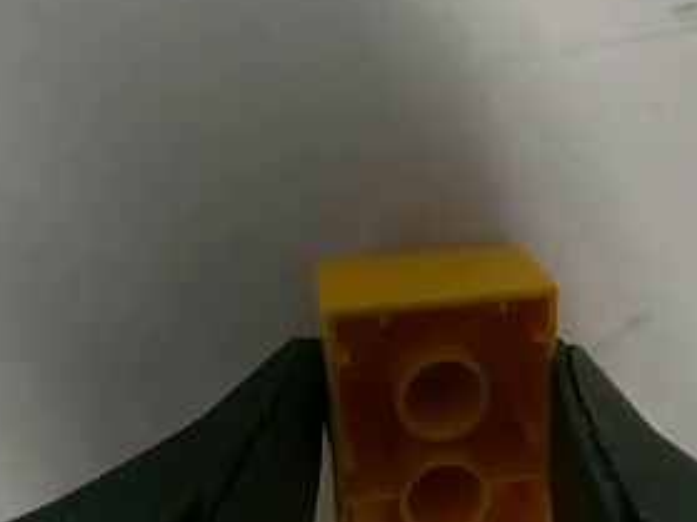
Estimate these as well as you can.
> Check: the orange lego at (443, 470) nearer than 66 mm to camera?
no
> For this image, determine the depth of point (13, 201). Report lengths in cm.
About 14.8 cm.
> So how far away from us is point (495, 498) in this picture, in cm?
That's 14.2 cm.
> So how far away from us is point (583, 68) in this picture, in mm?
Somewhere near 143 mm.
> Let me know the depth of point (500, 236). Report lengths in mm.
That's 152 mm.
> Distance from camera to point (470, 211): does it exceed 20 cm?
no
